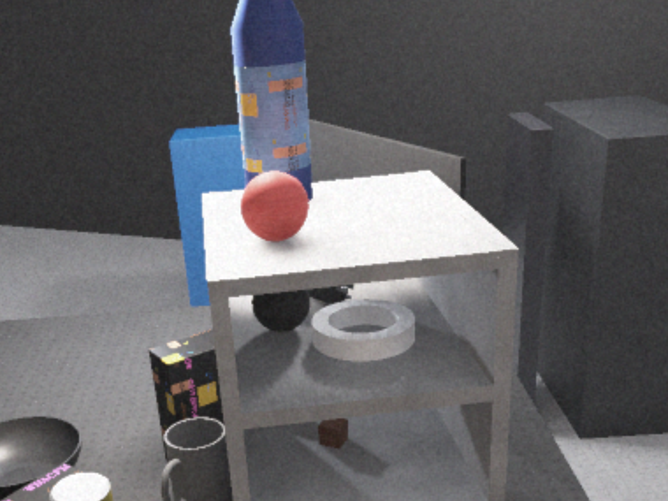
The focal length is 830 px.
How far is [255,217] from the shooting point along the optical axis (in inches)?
31.03

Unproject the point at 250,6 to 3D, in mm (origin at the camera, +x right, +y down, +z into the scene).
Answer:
(-86, -245, 877)

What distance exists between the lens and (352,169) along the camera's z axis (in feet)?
4.108

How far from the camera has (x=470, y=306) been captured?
2.823 ft

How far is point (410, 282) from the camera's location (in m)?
1.074

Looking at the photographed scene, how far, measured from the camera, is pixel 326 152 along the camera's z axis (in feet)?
4.294

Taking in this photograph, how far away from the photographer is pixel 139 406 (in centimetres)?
138.1

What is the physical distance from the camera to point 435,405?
80.2 centimetres

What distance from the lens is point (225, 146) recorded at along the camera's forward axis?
2.738m

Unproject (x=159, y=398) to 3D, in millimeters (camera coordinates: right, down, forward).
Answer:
(-253, 213, 1173)

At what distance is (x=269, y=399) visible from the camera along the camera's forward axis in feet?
2.609

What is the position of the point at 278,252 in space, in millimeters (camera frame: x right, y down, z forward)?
(-53, 2, 790)
